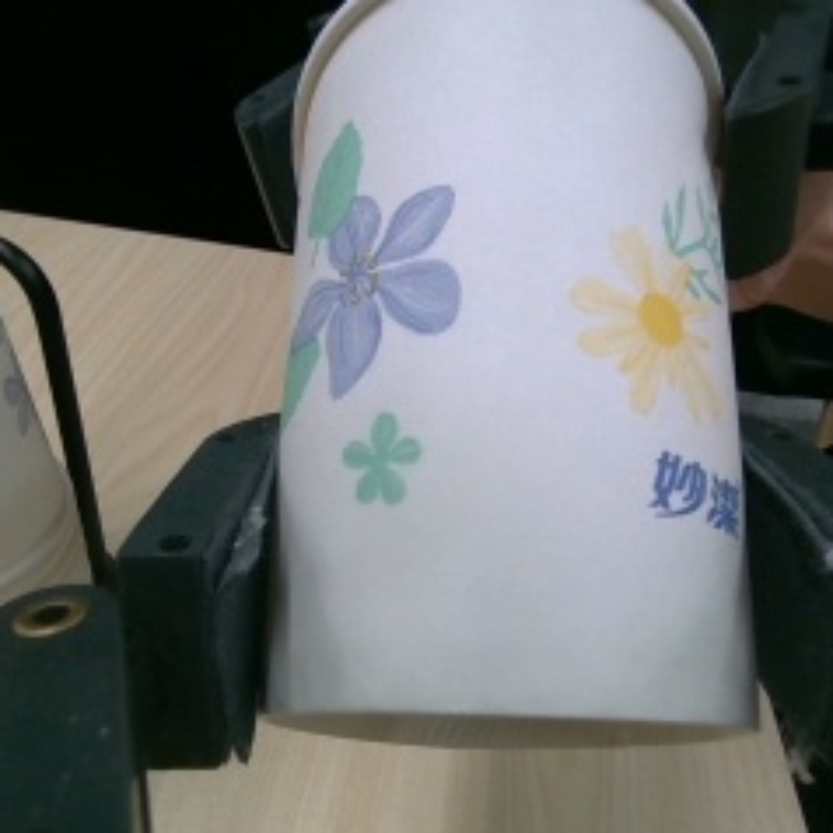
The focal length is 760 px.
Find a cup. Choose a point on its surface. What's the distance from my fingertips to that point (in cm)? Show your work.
Where the fingertips would meet: pixel (488, 470), depth ≈ 11.4 cm
Cup: pixel (505, 369), depth ≈ 6.6 cm
Ahead = object depth − fingertip depth = 6.6 − 11.4 = -4.8 cm
Right of the fingertips ≈ -0.2 cm
Down from the fingertips ≈ -1.2 cm
Straight-line distance = √(ahead² + right² + down²) = √((-4.8)² + (-0.2)² + (-1.2)²) = 5.0 cm
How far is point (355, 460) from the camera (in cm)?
6.9
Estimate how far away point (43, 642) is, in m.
0.059
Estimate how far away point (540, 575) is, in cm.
6.2
